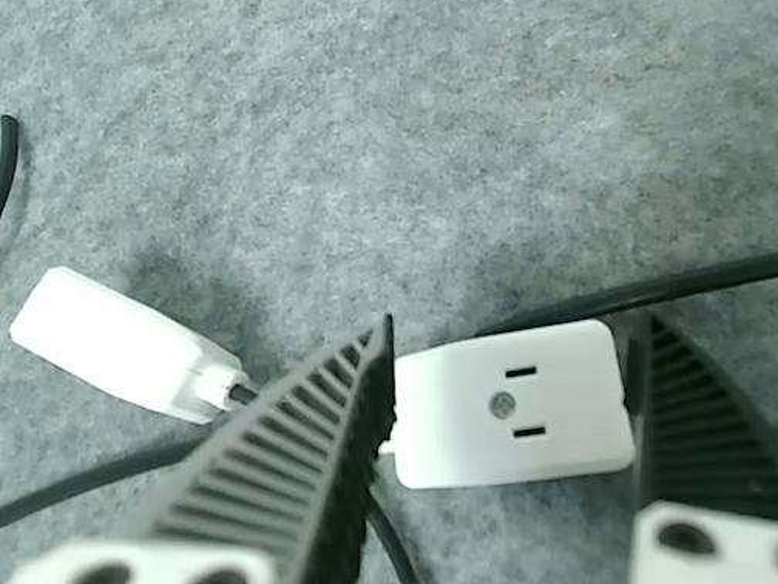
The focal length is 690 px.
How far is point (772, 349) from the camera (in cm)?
15.4
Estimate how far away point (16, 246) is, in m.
0.217
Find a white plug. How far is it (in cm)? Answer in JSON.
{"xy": [121, 345], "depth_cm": 16.2}
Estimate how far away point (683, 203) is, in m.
0.171
